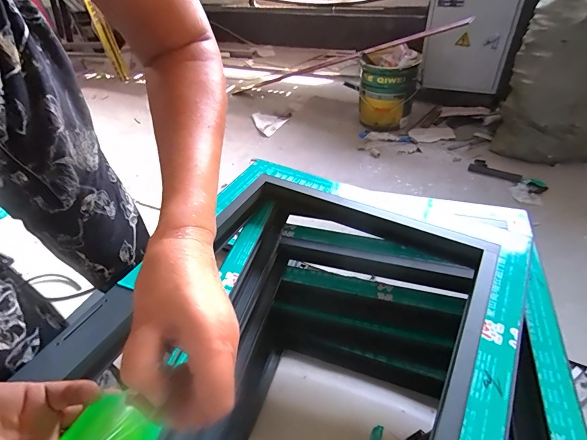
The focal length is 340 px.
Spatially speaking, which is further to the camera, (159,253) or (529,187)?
(529,187)

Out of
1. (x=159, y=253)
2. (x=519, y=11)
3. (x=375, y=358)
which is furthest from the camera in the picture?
(x=519, y=11)

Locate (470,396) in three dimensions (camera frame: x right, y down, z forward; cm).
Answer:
(21.4, 21.2, 41.0)

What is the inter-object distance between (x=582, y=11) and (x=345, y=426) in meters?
1.570

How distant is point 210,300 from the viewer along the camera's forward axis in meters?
0.224

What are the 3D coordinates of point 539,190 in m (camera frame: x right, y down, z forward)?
(0.961, -0.114, 1.331)

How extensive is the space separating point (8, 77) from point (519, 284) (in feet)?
2.403

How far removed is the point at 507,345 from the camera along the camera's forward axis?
0.454 metres

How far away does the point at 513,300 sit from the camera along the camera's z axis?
1.635 ft

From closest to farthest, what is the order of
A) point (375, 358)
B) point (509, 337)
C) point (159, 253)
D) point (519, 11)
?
1. point (159, 253)
2. point (509, 337)
3. point (375, 358)
4. point (519, 11)

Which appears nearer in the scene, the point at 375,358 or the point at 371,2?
the point at 375,358

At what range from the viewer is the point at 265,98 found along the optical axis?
7.458 ft

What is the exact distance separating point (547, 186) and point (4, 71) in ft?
5.335

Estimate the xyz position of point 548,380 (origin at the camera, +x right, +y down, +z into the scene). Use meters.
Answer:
(0.360, 0.226, 0.480)

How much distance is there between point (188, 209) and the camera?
246 millimetres

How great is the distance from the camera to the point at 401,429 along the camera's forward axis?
0.778 meters

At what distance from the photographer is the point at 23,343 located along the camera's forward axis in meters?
0.481

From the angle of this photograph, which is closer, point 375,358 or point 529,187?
point 375,358

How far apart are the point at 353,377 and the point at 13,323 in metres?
0.723

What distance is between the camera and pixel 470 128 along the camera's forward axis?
1.778 m

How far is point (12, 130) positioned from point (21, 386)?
31.4cm

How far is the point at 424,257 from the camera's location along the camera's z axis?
0.720 metres

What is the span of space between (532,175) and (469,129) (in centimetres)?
48.2
